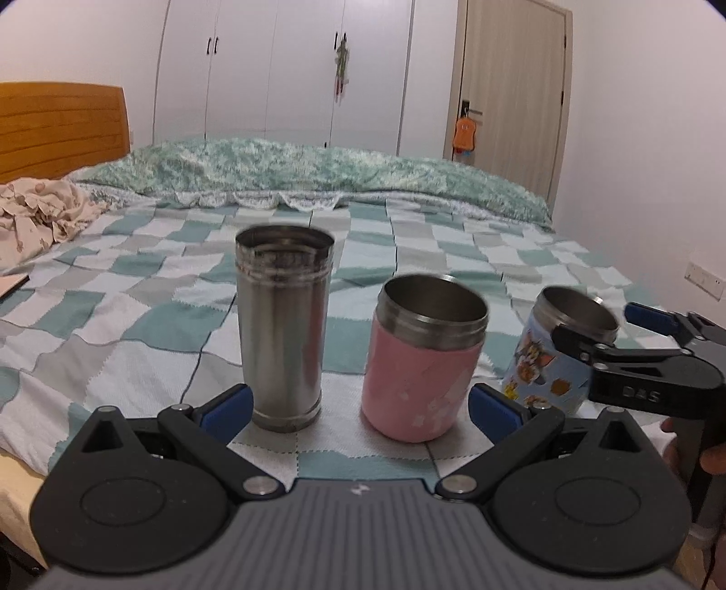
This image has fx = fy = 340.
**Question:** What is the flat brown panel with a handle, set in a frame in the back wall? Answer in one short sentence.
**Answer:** It is a door.

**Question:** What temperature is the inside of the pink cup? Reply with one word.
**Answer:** Unknown

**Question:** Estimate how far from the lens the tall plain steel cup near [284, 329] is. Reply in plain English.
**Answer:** It's 208 millimetres away.

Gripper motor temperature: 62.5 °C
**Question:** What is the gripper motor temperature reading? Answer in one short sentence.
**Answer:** The gripper motor temperature reads 62.5 °C.

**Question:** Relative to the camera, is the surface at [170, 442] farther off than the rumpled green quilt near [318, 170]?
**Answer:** no

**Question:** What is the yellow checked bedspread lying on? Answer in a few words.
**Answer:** It's green and white, on a bed.

